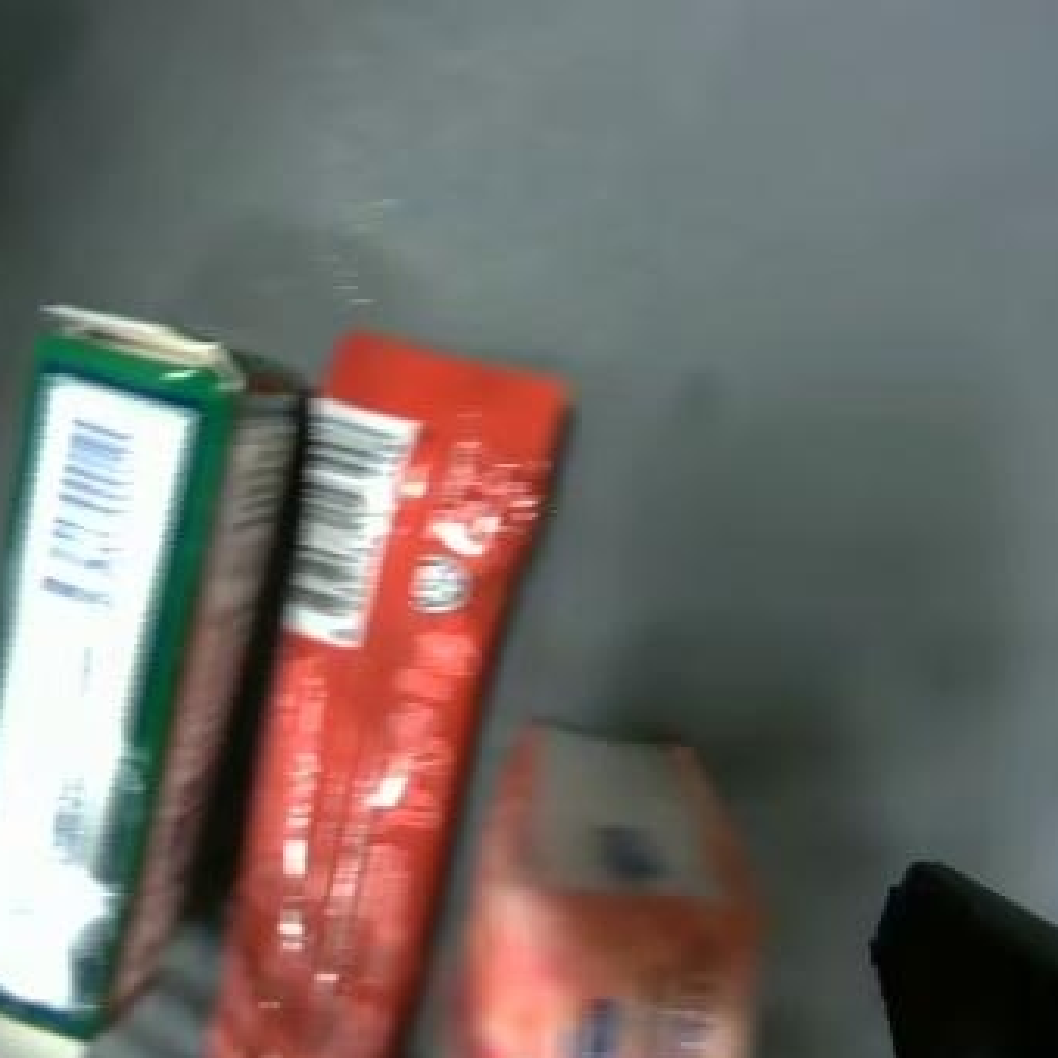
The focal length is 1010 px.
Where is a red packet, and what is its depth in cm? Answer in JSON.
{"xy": [434, 421], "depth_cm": 13.8}
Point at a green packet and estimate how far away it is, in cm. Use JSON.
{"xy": [157, 437], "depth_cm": 12.1}
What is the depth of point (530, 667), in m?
0.151
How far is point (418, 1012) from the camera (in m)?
0.161
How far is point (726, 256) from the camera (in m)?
0.137
